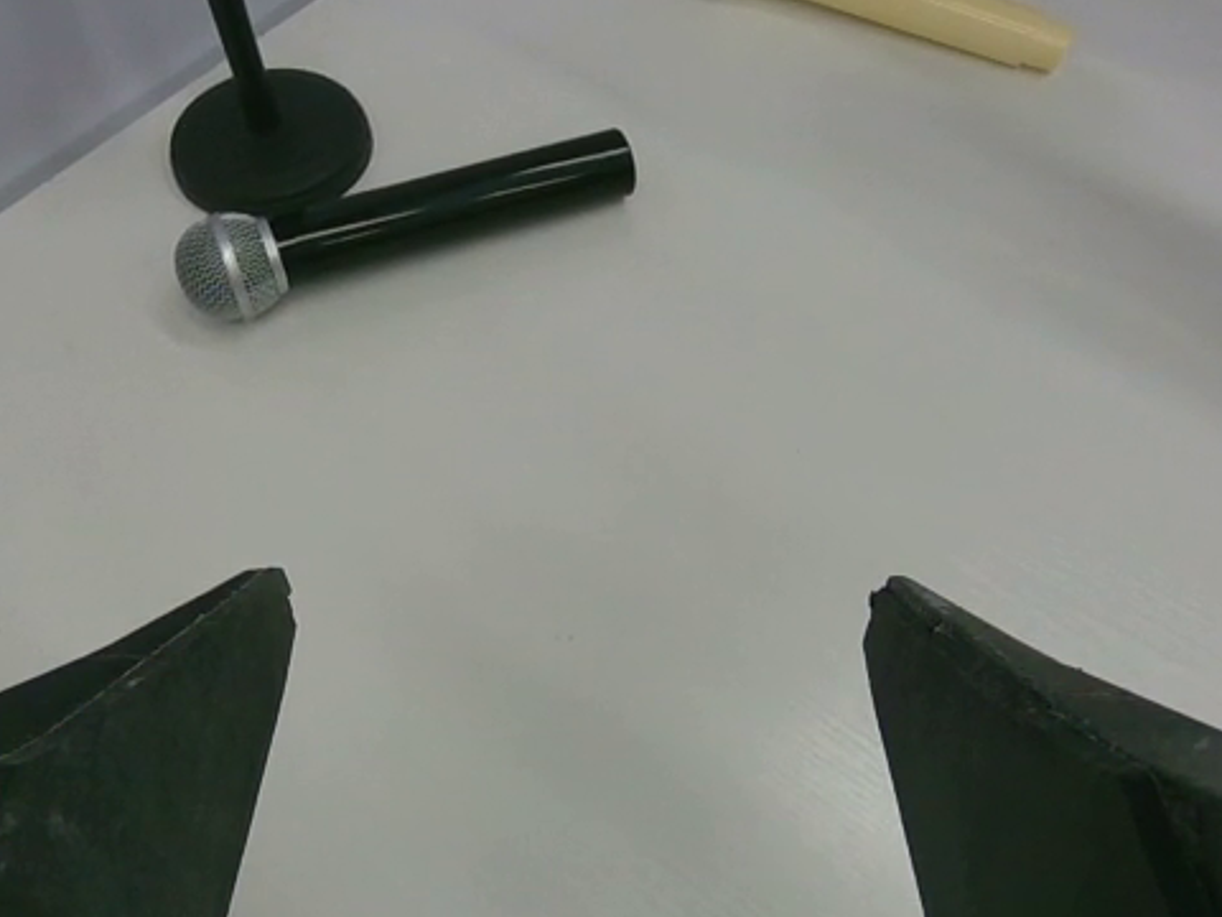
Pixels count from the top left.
The gripper's maximum opening is 2.1 cm. Is the silver grille at (227, 258) too wide to go between the fingers? (yes/no) -> Yes.
To be horizontally centred in the wrist-camera photo, does the silver grille at (227, 258) need to move right or left? -> Right.
